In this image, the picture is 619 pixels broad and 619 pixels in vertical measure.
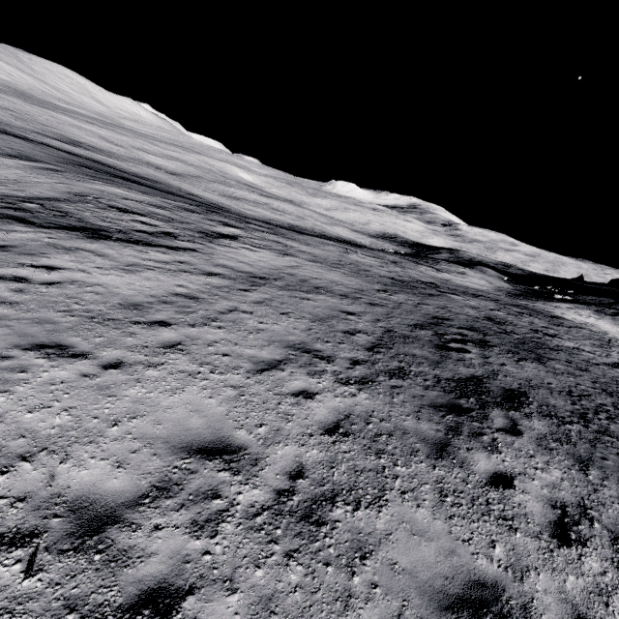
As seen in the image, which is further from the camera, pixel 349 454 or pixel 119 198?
pixel 119 198

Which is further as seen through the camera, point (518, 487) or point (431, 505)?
point (518, 487)

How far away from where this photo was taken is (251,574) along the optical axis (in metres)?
3.71

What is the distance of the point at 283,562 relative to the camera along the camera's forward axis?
12.8 ft

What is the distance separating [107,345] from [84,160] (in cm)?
4214

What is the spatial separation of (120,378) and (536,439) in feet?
30.1

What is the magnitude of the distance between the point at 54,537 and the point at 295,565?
2837 mm

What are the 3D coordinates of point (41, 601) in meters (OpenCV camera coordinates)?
(-2.67, 2.90, 3.08)

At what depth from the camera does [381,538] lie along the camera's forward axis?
4.48 m

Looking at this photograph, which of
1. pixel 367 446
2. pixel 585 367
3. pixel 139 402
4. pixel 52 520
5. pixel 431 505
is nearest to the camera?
pixel 52 520

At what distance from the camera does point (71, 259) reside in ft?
31.8

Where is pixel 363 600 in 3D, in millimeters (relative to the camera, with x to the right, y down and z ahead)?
(651, 3523, 3752)

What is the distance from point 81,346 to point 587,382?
642 inches

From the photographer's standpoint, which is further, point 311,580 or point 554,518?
point 554,518

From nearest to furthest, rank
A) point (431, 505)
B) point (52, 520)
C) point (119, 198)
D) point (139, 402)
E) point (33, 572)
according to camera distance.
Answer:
point (33, 572) < point (52, 520) < point (431, 505) < point (139, 402) < point (119, 198)

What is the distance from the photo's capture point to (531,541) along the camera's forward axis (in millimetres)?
4934

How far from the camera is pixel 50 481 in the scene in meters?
4.04

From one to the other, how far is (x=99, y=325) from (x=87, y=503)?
14.3ft

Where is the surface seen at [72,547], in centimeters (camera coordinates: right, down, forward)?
(-269, 270, 350)

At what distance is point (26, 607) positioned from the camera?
301 cm

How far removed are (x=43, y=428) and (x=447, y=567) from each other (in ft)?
20.3

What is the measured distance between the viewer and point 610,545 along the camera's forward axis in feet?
17.0

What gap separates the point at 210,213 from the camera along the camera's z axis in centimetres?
2353
